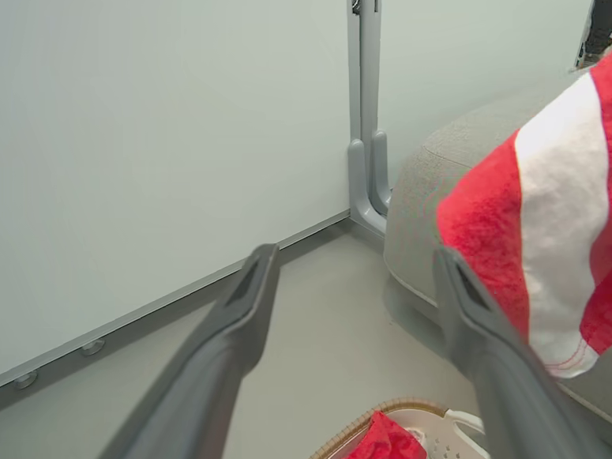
Prompt: what depth is the surface at (251, 129) at
Reply in plain English.
Response: The surface at (251, 129) sits about 60.6 cm away.

Prompt: Find the difference in distance from the camera, the surface at (256, 92) versus the surface at (39, 102). Reply in plain English.
Response: About 15.1 cm.

Prompt: what is distance of the surface at (9, 453) to the camera
Reply in plain English.
Response: Somewhere near 49.0 cm.

Prompt: Give the depth of the surface at (52, 221) relative to the camera. Reply in plain English.
Response: I'd say 49.2 cm.

Prompt: How far do you reckon the surface at (39, 102) is from the surface at (251, 129)? Reply in plain English.
Response: Around 26.7 cm.

Prompt: How far would I have to move to get from the surface at (9, 453) to the surface at (256, 92) in a straight line? Reply in plain English.
Response: I get 57.6 cm.

